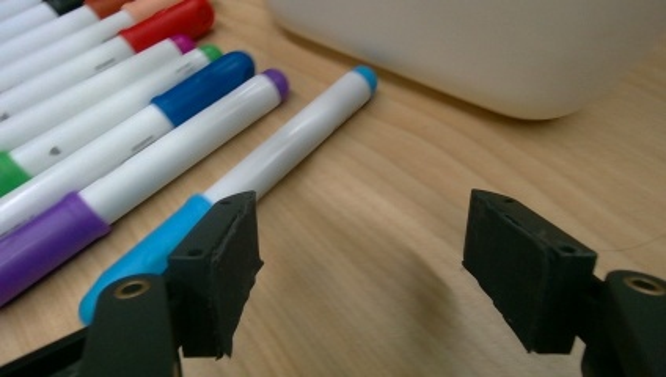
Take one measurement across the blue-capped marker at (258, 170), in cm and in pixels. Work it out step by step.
Actual size ≈ 13.5 cm
Endpoints: (81, 313), (375, 77)
Size in the image = √((375 - 81)² + (313 - 77)²) = 377 px
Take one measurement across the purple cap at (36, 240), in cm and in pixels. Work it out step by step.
Actual size ≈ 1.7 cm
Endpoints: (25, 224), (56, 267)
Size in the image = √((56 - 25)² + (267 - 224)²) = 53 px
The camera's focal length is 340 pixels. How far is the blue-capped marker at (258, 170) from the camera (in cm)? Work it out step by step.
Depth = focal length × actual size / size in the image = 340 × 13.5 / 377 = 12.2 cm
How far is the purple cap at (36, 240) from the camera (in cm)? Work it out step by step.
Depth = focal length × actual size / size in the image = 340 × 1.7 / 53 = 10.9 cm
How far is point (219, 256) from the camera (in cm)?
6.4
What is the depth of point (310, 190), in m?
0.134
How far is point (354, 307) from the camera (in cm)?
11.2
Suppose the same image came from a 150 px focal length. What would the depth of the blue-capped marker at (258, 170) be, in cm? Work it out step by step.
Depth = focal length × actual size / size in the image = 150 × 13.5 / 377 = 5.4 cm
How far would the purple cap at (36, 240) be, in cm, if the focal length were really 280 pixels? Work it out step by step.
Depth = focal length × actual size / size in the image = 280 × 1.7 / 53 = 9.0 cm
